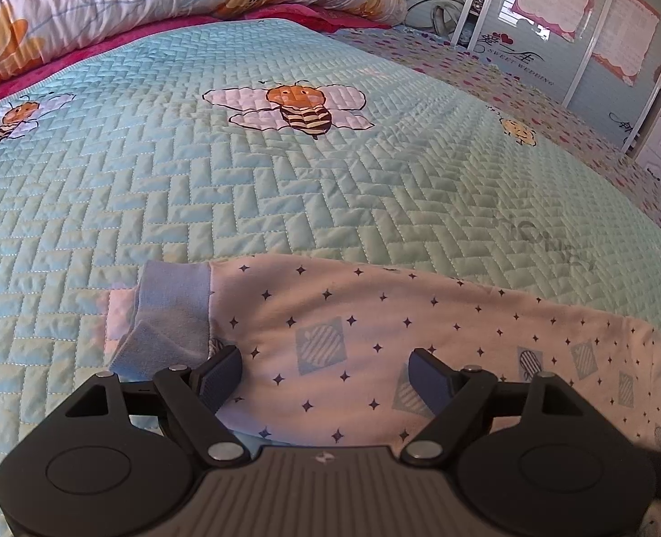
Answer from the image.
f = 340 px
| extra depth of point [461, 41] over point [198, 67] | 126.1 centimeters |
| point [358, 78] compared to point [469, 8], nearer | Point [358, 78] |
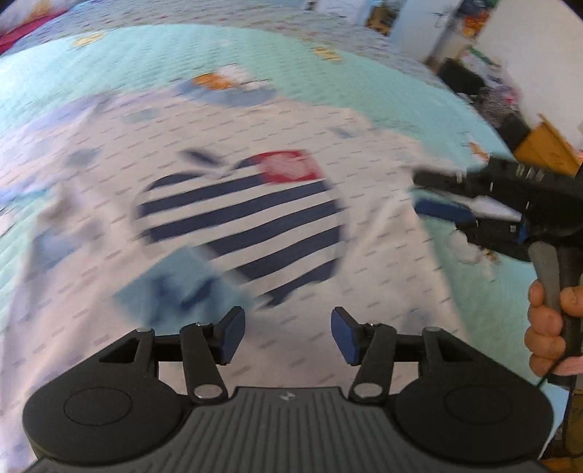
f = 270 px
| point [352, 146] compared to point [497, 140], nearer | Point [352, 146] |
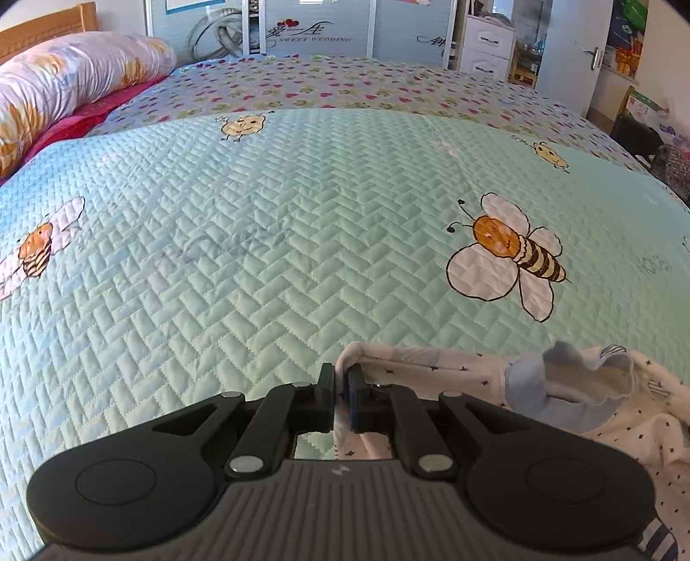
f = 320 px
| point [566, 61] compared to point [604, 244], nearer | Point [604, 244] |
